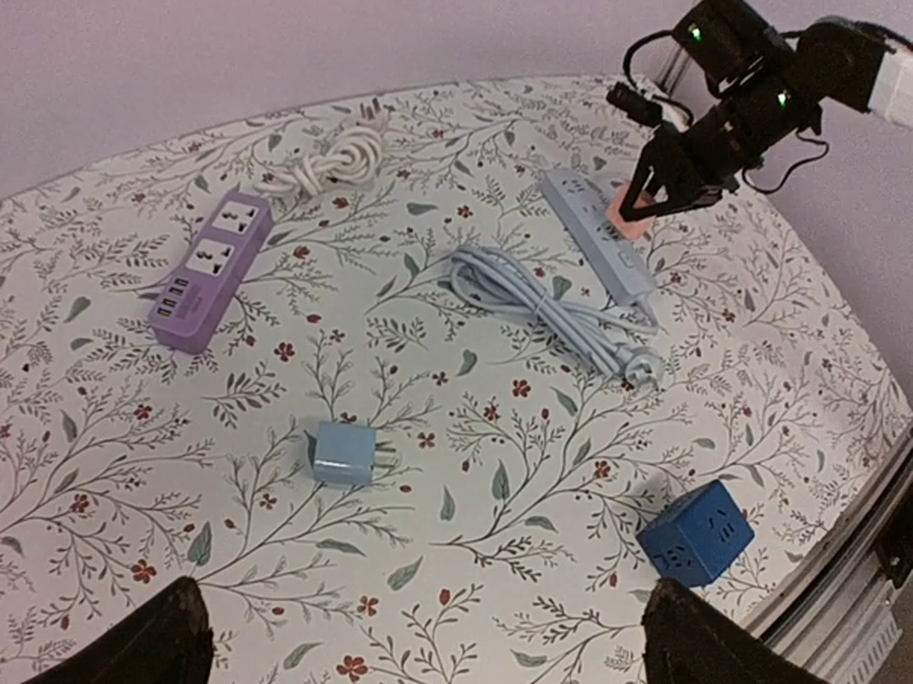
(1) Starting at the purple power strip in the picture, which horizontal direction leads toward the dark-blue cube socket, left or right?
Solution: right
(2) From the camera's view, the space between the purple power strip and the dark-blue cube socket lies on which side of the dark-blue cube socket, left or right?
Solution: left
